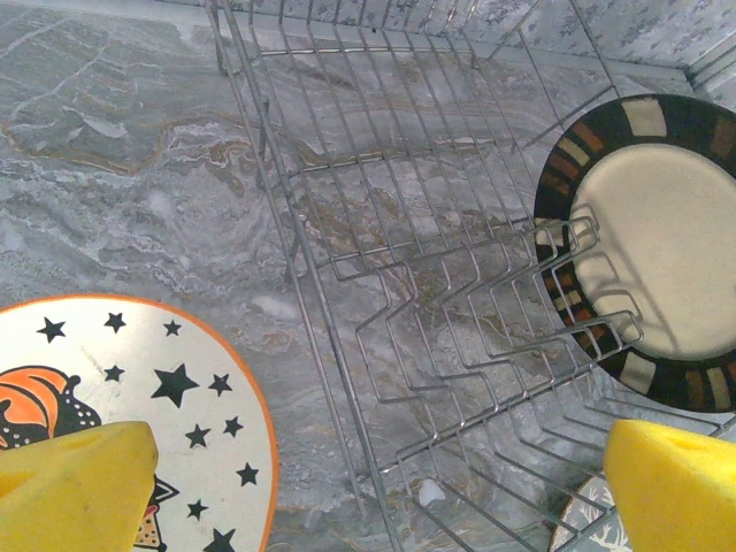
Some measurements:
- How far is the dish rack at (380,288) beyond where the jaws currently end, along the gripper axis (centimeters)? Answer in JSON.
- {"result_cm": 26.2}
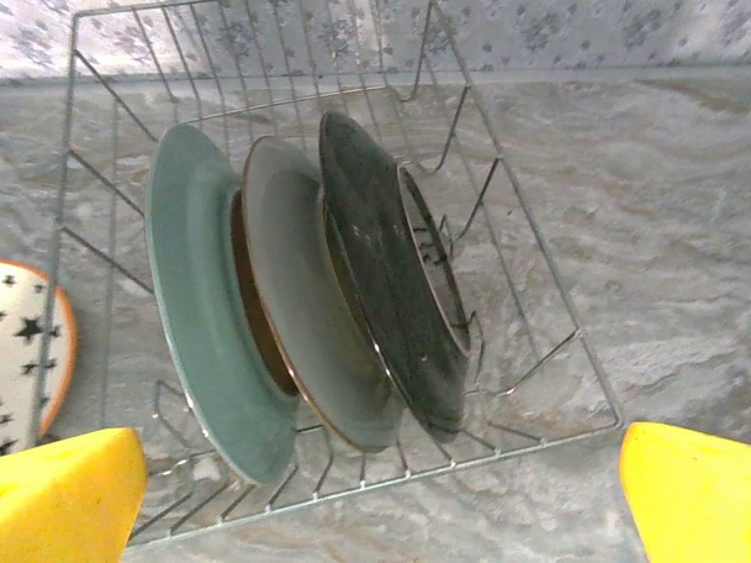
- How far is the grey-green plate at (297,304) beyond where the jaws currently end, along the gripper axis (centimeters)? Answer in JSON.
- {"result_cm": 13.5}
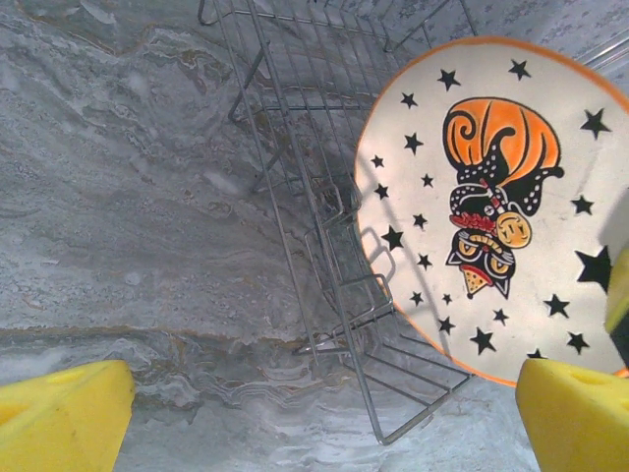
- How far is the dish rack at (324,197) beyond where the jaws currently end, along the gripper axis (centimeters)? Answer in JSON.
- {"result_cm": 32.3}
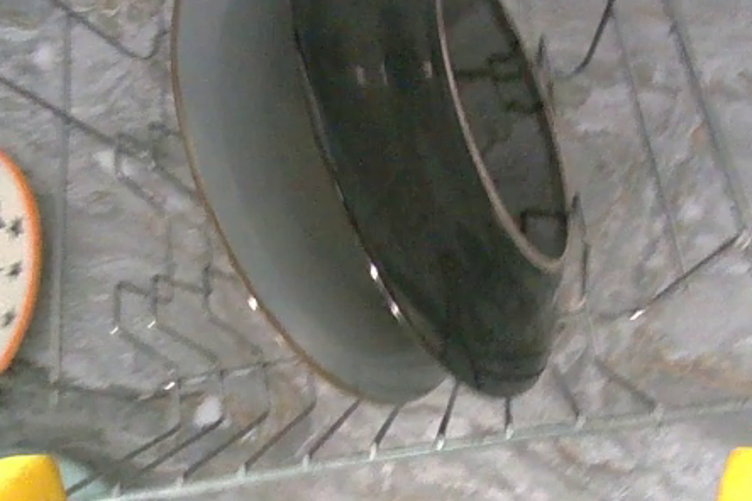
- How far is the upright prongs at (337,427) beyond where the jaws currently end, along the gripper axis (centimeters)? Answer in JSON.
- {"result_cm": 21.1}
